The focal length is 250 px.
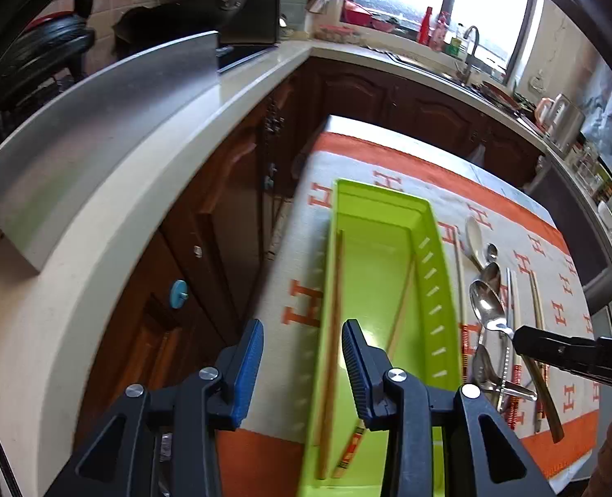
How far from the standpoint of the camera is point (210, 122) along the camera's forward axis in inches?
8.93

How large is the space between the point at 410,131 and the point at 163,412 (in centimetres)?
105.5

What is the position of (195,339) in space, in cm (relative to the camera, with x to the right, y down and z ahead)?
(-17.8, 14.4, 35.8)

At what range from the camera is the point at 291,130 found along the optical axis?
2.682 feet

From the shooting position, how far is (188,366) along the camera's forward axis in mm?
339

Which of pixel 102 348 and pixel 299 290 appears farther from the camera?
pixel 299 290

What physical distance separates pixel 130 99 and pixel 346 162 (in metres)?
0.306

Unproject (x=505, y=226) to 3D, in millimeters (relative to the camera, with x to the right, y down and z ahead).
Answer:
(366, -46, 356)

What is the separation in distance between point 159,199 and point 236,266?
1.247 feet

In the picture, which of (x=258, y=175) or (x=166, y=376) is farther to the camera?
(x=258, y=175)

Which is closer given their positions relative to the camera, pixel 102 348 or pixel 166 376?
pixel 102 348

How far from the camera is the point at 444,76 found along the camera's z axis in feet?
2.880

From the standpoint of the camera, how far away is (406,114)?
2.650 feet

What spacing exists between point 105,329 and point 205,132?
0.676ft

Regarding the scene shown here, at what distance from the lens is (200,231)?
32.6 centimetres

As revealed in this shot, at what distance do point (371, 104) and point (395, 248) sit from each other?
2.525 ft

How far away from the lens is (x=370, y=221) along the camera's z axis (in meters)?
0.296

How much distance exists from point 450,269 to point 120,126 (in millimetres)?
383

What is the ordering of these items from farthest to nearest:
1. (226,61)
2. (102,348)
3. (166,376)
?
1. (226,61)
2. (166,376)
3. (102,348)

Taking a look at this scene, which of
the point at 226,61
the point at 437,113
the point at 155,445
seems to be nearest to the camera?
the point at 155,445

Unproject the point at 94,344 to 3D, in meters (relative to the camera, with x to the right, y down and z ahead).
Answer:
(-0.140, 0.061, 0.113)

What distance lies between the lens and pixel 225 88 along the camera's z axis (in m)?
0.295

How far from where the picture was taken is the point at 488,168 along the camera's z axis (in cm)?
87.1
